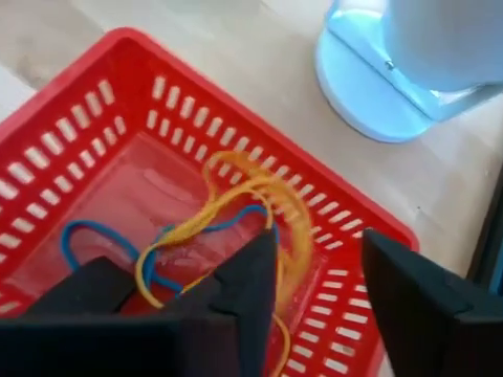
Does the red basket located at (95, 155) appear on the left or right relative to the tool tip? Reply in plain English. Measured against the claw, the red basket lies left.
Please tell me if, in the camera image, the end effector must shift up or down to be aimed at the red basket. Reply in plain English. Pointing the TCP at the red basket means moving it in the image up.
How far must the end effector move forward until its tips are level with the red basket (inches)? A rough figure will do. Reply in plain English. Ignoring sideways offset, the red basket is ahead of the fingertips along the approach axis by 2 in.
